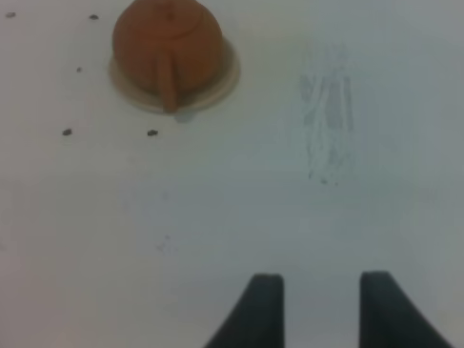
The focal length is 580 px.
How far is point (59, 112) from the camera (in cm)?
46.1
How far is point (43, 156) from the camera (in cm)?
43.5
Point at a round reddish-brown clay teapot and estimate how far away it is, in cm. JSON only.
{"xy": [168, 40], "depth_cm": 44.7}
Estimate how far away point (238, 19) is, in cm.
54.8
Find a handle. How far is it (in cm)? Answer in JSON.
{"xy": [165, 78], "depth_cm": 45.0}
